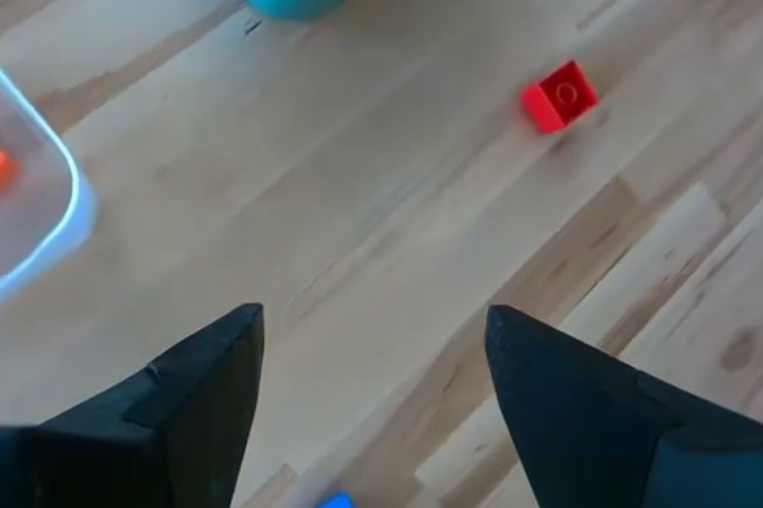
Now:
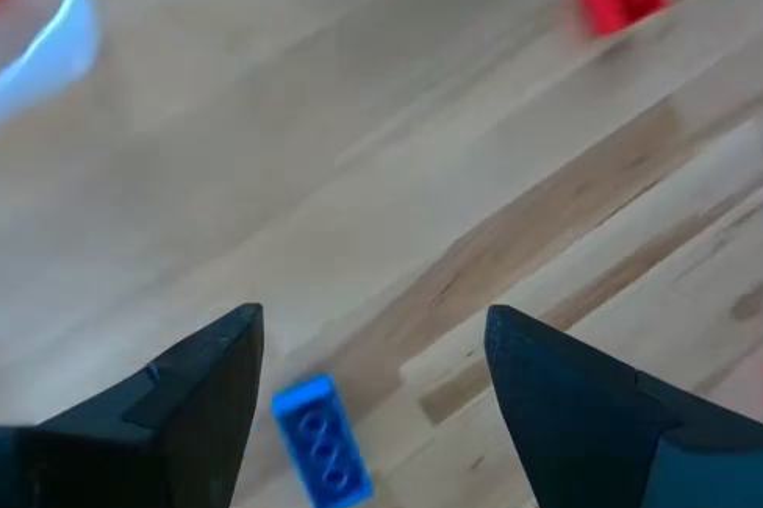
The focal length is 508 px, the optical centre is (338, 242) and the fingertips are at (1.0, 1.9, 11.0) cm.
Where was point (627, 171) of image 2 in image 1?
[597, 245]
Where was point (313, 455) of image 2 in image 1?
out of view
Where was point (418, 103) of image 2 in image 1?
[393, 217]
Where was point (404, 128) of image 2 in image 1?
[383, 241]
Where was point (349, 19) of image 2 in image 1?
[318, 153]
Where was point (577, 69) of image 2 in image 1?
[533, 163]
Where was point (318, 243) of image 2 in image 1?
[320, 360]
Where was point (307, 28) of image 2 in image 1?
[280, 168]
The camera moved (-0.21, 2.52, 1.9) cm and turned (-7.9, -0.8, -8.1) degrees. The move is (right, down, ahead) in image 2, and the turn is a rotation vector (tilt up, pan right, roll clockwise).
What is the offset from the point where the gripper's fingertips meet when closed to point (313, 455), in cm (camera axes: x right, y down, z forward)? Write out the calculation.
Same point in image 1: out of view, so can't triangulate
Depth by eye ≈ 25.2 cm
Right of the camera = (x − centre x) × depth ÷ focal length = (313 − 338) × 25.2 ÷ 508 = -1.2 cm
Down from the camera = (y − centre y) × depth ÷ focal length = (455 − 242) × 25.2 ÷ 508 = 10.6 cm
Offset = (right, down, depth) − fingertips = (-1.2, 10.6, 25.2) − (1.0, 1.9, 11.0) = (-2.2, 8.7, 14.2) cm
Between the fingers? no
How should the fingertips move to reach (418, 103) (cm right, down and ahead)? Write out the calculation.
Same point in image 1: (393, 217)
Lens distortion: small
With the camera's turn undone = (393, 217) rotated by (7.9, 0.8, 8.1) degrees = (409, 155)
Parallax in y = 155 − 103 = 52 px
Pixels from centre = 155 − 242 = -87 px
Depth = (focal length × move down − pixels from centre × move ahead) ÷ parallax = (508 × 2.52 − (-87) × 1.9) ÷ 52 = (1280.16 − (-165.3)) ÷ 52 = 1445.46 ÷ 52 = 27.8 cm
Right of the camera = (x − centre x) × depth ÷ focal length = (418 − 338) × 27.8 ÷ 508 = 4.4 cm
Down from the camera = (y − centre y) × depth ÷ focal length = (103 − 242) × 27.8 ÷ 508 = -7.6 cm
Offset = (right, down, depth) − fingertips = (4.4, -7.6, 27.8) − (1.0, 1.9, 11.0) = (3.4, -9.5, 16.8) cm
Between the fingers? no
